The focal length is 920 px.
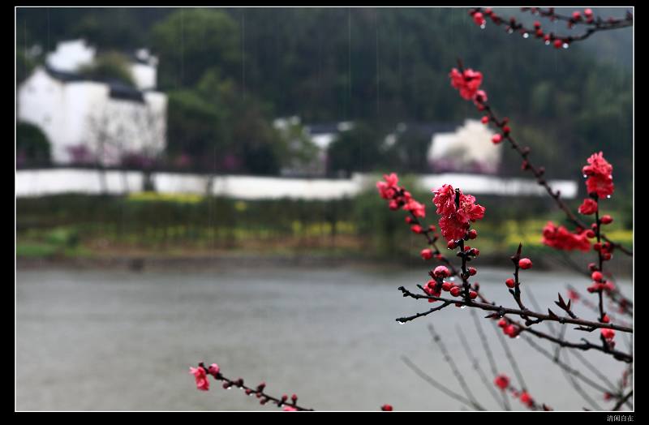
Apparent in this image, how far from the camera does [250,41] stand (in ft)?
124

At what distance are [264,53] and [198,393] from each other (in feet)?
107

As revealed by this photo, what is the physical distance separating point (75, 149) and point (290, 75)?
40.5ft

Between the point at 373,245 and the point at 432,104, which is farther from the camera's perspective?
the point at 432,104

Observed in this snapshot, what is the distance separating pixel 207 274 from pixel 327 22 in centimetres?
2207

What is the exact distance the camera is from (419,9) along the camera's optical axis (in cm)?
4138

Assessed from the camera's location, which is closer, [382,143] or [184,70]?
[382,143]

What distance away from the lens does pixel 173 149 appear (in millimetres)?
26625

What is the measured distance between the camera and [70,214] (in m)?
22.1

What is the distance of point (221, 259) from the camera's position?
2002 cm

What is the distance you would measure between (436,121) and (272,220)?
1315 centimetres

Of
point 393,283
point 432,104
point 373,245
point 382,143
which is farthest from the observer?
point 432,104

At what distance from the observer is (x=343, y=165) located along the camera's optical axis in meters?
26.9

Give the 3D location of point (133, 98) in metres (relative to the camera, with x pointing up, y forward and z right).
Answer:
(3.47, 28.00, -5.82)

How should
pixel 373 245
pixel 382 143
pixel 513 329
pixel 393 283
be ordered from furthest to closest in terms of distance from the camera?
pixel 382 143
pixel 373 245
pixel 393 283
pixel 513 329

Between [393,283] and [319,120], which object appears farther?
[319,120]

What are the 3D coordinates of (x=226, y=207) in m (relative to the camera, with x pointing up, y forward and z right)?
(0.13, 23.09, -2.46)

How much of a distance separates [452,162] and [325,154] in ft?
13.2

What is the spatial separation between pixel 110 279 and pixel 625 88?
24.3 meters

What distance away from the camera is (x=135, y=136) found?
27.4 metres

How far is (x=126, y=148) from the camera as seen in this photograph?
26734 millimetres

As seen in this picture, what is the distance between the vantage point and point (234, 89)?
33.5 m

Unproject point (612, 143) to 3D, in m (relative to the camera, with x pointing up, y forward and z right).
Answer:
(2.34, 31.42, 9.83)
